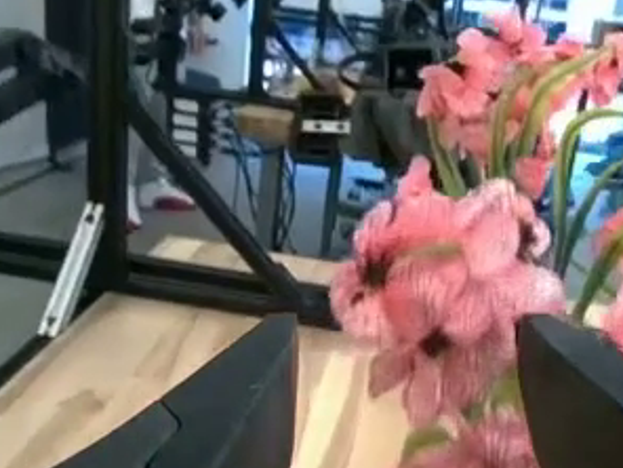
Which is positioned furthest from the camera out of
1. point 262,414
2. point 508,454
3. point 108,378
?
point 108,378

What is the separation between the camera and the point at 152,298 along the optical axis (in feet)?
2.696

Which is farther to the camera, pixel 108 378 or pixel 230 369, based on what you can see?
pixel 108 378

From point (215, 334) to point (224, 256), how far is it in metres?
0.205

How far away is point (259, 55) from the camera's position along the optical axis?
2.120 meters

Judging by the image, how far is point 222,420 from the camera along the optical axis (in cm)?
7.0

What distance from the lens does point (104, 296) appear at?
2.695ft

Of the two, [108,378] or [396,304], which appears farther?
[108,378]

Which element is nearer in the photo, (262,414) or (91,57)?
(262,414)

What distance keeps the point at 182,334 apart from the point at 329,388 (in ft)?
0.590

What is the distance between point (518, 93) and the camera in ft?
0.914

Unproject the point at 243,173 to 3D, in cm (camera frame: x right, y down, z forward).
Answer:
(-19.8, -17.9, 205.4)

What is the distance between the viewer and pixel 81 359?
695 millimetres

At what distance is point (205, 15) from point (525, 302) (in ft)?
6.689

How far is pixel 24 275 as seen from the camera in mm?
844

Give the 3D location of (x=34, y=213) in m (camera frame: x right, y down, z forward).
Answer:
(-1.303, -0.096, 3.335)

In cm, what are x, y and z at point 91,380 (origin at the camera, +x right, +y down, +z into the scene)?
(-20.6, 13.8, 66.1)

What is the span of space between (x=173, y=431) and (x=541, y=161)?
0.222 meters

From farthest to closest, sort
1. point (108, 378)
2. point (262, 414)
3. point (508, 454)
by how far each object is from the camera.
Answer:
point (108, 378) → point (508, 454) → point (262, 414)

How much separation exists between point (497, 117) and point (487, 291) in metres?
0.156

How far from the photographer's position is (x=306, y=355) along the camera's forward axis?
2.409 ft

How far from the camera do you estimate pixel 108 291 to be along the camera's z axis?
32.51 inches

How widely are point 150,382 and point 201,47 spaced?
1.554 meters
